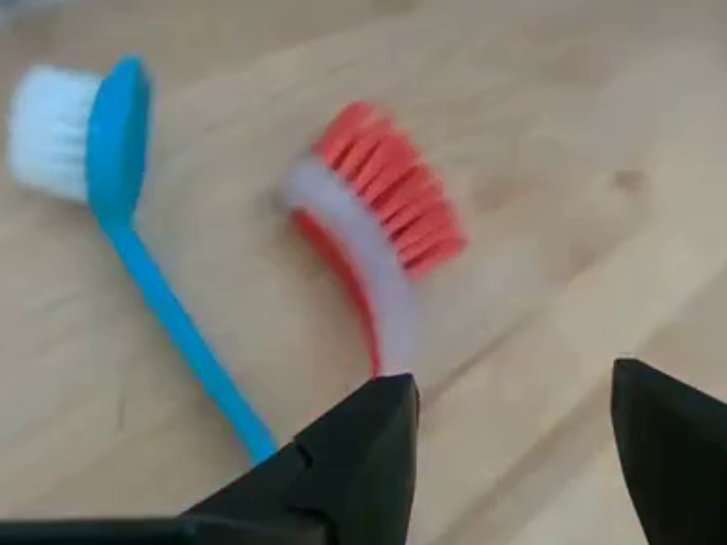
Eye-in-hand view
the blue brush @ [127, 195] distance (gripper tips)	13.8 cm
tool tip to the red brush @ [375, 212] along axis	12.5 cm
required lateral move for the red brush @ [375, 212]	left
